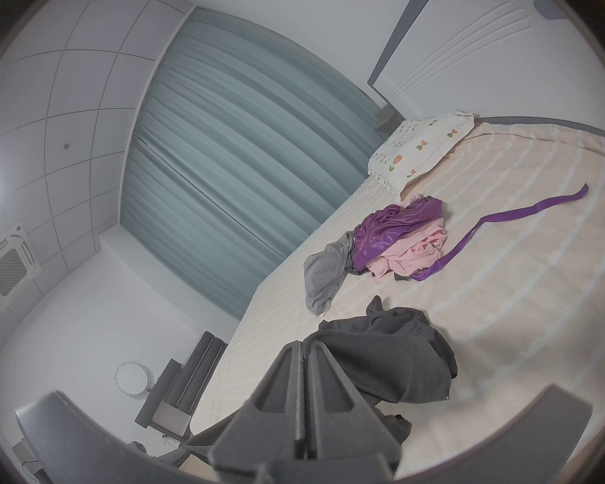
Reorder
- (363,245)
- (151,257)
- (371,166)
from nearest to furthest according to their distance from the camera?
(363,245), (371,166), (151,257)

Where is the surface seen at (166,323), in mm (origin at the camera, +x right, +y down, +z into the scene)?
(-2145, 1268, 2218)

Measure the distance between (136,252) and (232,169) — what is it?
7.453 feet

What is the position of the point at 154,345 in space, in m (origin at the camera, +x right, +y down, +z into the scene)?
(-2.191, 1.500, 1.904)

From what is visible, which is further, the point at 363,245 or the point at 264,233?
the point at 264,233

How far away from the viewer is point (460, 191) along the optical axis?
0.371 metres

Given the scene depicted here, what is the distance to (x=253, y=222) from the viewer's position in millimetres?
1863

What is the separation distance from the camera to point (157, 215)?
2.027m

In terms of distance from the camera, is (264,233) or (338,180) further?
(264,233)

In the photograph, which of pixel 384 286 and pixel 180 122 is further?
pixel 180 122

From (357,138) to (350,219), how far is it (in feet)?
2.835

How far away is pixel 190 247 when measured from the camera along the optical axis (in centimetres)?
218.7

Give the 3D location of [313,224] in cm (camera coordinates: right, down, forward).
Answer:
(10.8, -17.2, 176.6)

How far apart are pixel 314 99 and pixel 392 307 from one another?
1595 millimetres

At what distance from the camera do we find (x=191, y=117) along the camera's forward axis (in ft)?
4.596

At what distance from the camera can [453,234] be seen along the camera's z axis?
1.059ft

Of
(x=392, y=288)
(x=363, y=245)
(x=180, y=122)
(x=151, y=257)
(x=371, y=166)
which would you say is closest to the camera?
(x=392, y=288)

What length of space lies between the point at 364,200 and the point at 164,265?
3.072 meters

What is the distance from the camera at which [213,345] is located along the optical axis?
2.244m

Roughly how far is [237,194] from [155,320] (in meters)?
2.378

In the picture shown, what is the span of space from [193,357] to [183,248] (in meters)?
1.548

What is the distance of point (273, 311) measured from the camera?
94.9 centimetres

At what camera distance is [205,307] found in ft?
8.355
